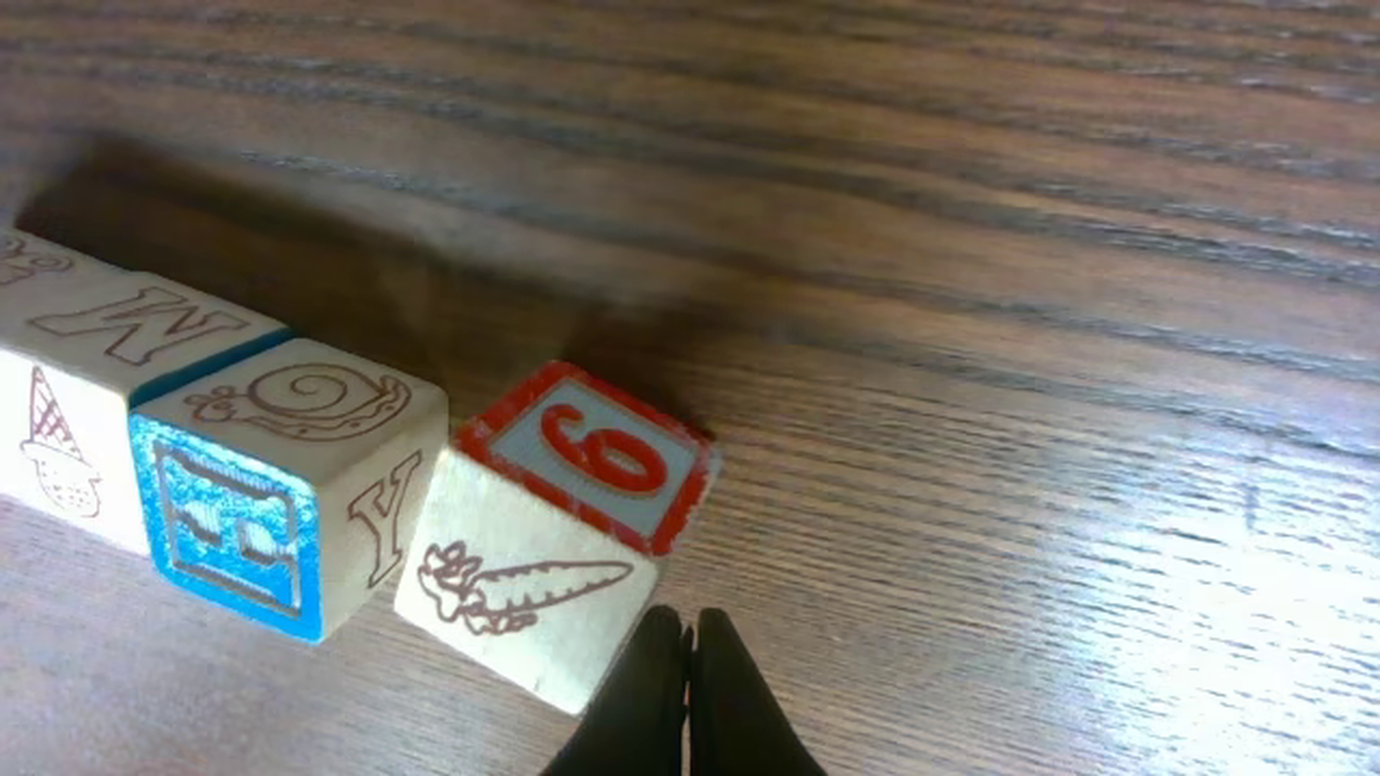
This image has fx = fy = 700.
Question: From the viewpoint of someone facing the lens, which side is the blue-faced block at [290, 449] on when compared to the red-faced cube at [572, 481], right or left?
Answer: Right.

Question: Is a leftward move in the image the correct choice for getting from the blue-faced block at [290, 449] to the red-faced cube at [572, 481]?
Answer: No.

